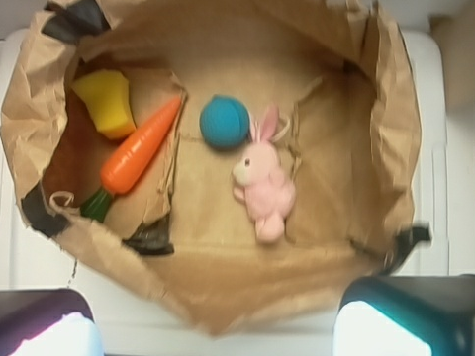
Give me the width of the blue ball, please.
0.040 m
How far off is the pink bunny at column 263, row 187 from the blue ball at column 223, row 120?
0.061 m
